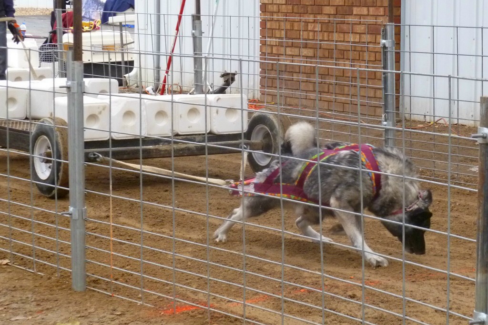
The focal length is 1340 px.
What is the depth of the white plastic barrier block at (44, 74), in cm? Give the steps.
Edges: (34, 71), (53, 71)
Physical size ≈ 24.0 cm
Apparent size = 53 - 34 = 19 px
Distance from the camera = focal length · physical size / apparent size = 1340 · 24.0 / 19 = 1692.6 cm
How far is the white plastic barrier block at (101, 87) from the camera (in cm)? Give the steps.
Edges: (84, 87), (118, 87)
Physical size ≈ 38.1 cm
Apparent size = 118 - 84 = 34 px
Distance from the camera = focal length · physical size / apparent size = 1340 · 38.1 / 34 = 1501.6 cm
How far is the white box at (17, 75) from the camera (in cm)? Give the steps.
Edges: (6, 75), (30, 75)
Physical size ≈ 31.4 cm
Apparent size = 30 - 6 = 24 px
Distance from the camera = focal length · physical size / apparent size = 1340 · 31.4 / 24 = 1753.2 cm
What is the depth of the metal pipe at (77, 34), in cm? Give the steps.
Edges: (77, 0), (77, 61)
Physical size ≈ 33.9 cm
Apparent size = 61 - 0 = 61 px
Distance from the camera = focal length · physical size / apparent size = 1340 · 33.9 / 61 = 744.7 cm
